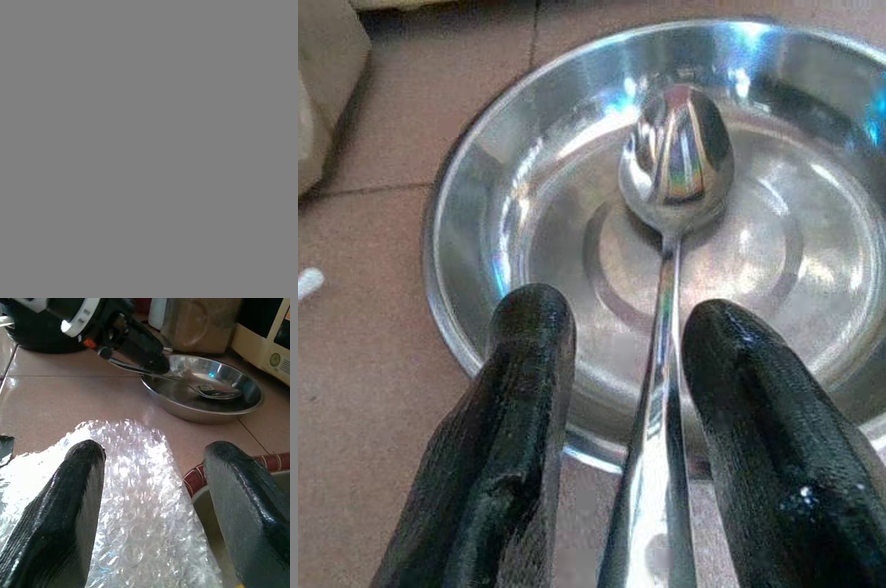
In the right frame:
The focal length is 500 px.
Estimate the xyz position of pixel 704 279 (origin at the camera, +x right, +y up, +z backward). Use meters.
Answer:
(0.036, 0.005, -0.162)

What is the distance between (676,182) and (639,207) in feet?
0.051

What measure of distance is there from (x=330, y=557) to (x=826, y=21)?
0.907ft

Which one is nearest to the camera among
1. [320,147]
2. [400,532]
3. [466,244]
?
[400,532]

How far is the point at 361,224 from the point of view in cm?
19.9

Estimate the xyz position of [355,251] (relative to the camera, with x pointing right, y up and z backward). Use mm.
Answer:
(-93, 16, -193)

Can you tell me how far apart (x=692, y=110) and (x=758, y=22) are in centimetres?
4.9

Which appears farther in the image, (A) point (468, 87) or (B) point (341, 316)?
(A) point (468, 87)

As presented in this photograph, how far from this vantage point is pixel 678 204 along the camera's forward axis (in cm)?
15.6

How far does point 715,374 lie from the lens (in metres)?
0.083

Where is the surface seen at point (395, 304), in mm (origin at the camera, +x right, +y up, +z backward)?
(-71, -4, -178)

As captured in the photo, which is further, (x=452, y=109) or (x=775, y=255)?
(x=452, y=109)

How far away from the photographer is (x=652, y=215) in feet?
0.529

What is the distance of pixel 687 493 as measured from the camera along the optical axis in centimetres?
8.9

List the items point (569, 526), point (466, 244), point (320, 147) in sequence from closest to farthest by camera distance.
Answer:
point (569, 526), point (466, 244), point (320, 147)

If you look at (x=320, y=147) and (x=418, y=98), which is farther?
(x=418, y=98)

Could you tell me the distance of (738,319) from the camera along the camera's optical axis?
0.089 meters

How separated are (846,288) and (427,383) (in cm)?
13.8

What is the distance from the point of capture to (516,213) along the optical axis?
180 millimetres

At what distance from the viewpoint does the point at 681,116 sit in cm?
15.3

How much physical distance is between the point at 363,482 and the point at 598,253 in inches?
4.05

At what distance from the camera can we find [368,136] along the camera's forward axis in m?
0.223

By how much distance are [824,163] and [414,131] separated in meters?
0.170
